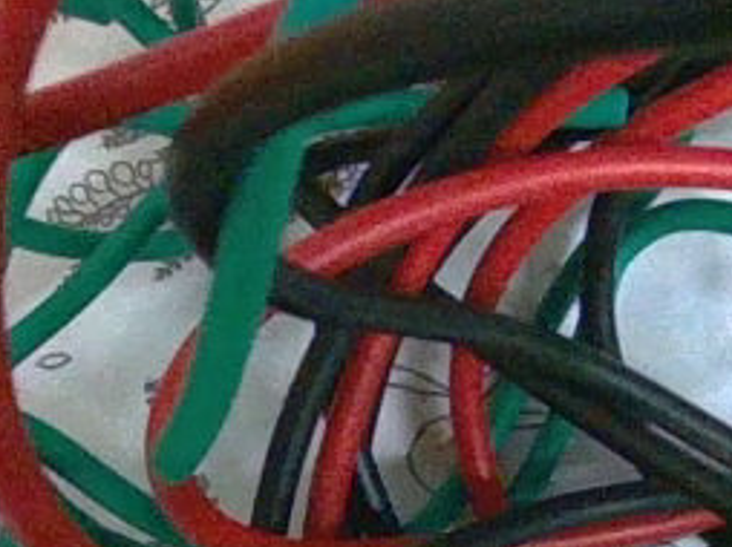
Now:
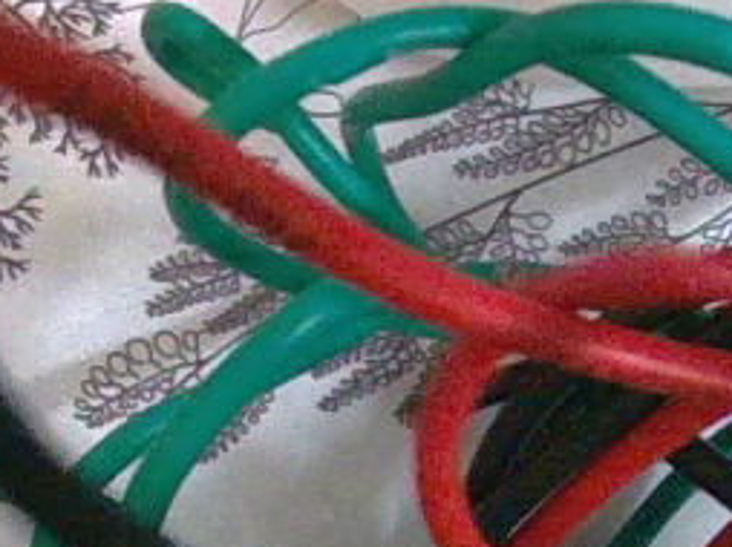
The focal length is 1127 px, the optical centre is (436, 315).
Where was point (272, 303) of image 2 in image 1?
hidden
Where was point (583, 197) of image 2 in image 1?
hidden
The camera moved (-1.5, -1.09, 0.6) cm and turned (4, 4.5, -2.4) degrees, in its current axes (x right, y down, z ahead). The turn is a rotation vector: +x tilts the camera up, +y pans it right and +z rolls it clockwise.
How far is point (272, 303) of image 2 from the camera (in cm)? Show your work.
Same point in image 1: hidden, so can't triangulate
Depth by eye ≈ 10.9 cm
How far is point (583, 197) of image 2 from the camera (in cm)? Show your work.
Same point in image 1: hidden, so can't triangulate
Depth by eye ≈ 11.5 cm
